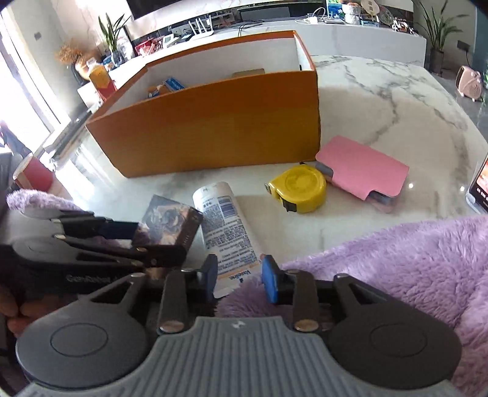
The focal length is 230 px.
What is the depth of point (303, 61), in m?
0.267
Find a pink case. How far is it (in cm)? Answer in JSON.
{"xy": [363, 169], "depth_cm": 21.8}
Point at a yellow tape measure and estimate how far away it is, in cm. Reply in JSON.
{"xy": [300, 189], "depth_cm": 22.3}
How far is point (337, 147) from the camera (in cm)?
24.6
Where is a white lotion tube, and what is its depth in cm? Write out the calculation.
Location: (224, 226)
Endpoints: (203, 243), (252, 232)
Size in the image = √((252 − 203)² + (243 − 232)²) = 50 px
Actual size ≈ 4.6 cm
Depth = focal length × actual size ÷ size in the image = 230 × 4.6 ÷ 50 = 21.2 cm
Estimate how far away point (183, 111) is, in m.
0.228
